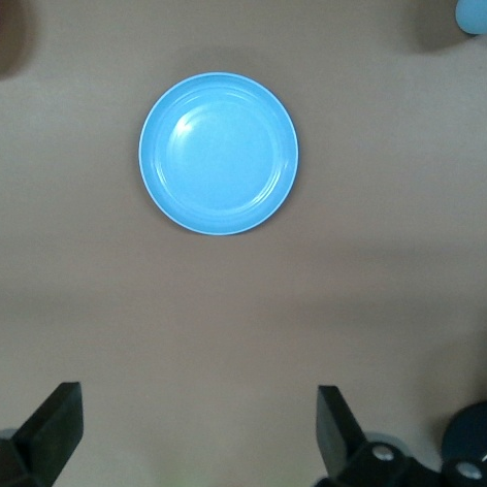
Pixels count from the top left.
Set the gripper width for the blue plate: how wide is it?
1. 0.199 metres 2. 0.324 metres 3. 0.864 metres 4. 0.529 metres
1. 0.199 metres

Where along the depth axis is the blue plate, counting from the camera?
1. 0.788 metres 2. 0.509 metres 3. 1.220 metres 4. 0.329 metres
2. 0.509 metres

